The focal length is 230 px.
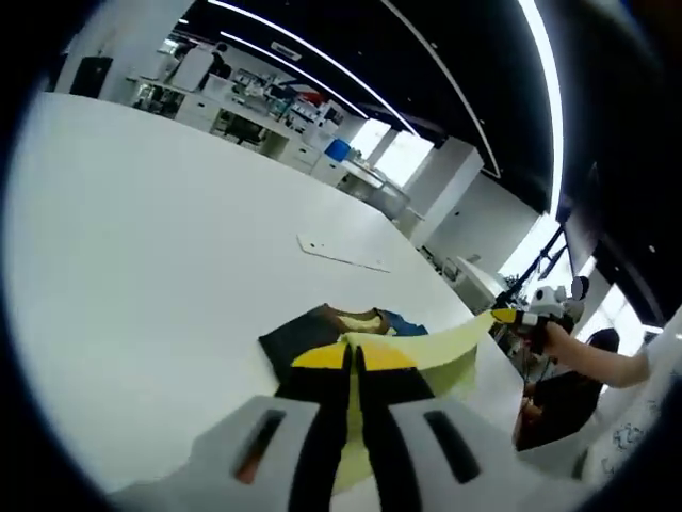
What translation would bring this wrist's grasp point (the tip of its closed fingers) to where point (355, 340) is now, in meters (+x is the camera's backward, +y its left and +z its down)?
(-0.003, -0.005, 0.004)

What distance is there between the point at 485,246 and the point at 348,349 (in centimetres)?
541.7

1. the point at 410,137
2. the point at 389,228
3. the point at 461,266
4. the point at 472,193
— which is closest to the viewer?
the point at 389,228

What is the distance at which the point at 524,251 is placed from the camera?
152.13 inches

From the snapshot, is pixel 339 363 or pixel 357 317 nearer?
pixel 339 363

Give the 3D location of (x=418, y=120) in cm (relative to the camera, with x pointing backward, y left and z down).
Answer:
(-490.6, -173.5, -335.3)

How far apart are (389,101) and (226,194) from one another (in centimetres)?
591.7

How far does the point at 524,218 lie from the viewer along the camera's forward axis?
3990 millimetres

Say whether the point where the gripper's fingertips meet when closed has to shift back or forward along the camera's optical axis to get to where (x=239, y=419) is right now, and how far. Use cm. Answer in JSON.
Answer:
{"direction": "back", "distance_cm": 7.6}

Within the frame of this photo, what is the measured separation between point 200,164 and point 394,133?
22.309ft

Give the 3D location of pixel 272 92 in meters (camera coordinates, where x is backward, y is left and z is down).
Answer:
(-4.680, 2.112, -4.249)

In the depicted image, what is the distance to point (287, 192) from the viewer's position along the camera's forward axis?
644mm

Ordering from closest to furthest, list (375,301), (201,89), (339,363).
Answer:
(339,363), (375,301), (201,89)

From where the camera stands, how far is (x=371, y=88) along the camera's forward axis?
4.426 metres

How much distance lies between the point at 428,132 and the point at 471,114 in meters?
2.712

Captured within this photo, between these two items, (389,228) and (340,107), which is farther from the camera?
(340,107)

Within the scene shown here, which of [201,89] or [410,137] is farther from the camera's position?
[410,137]

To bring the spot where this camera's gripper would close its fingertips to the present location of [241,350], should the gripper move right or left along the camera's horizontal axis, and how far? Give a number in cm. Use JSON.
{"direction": "left", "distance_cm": 11.1}

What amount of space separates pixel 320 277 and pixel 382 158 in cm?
663.1

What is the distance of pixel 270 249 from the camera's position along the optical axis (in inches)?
14.65

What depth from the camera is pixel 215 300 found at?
0.732ft

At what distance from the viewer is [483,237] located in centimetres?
462.8

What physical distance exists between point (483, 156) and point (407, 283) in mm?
5026

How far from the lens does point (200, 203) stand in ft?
1.105

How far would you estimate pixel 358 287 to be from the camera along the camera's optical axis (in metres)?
0.455

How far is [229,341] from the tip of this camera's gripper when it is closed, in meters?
0.148

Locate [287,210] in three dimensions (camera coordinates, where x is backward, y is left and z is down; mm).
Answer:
(-541, 159, -99)
